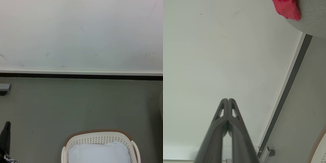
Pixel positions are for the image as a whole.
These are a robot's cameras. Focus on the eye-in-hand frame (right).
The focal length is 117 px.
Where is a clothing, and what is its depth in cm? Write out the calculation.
Location: (286, 8)
Edge pixels: (276, 10), (299, 10)
Size in pixels = 299 − 276 = 23 px
Actual size ≈ 5.5 cm
Distance = focal length × actual size ÷ size in pixels = 117 × 5.5 ÷ 23 = 28.0 cm
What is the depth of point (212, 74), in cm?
69.7
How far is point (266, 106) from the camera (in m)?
0.857
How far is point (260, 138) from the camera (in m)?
1.058
